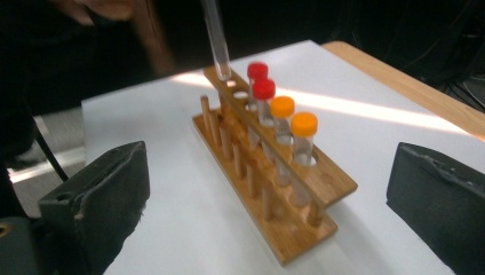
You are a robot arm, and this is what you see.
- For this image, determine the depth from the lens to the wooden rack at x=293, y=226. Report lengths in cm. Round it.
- Maybe 25 centimeters.
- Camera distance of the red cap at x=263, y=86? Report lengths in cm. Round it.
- Estimated at 22 centimeters.
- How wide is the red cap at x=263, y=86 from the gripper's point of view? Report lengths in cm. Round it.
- About 2 centimeters across.
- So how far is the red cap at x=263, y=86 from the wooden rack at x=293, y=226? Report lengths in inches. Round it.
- I get 6 inches.
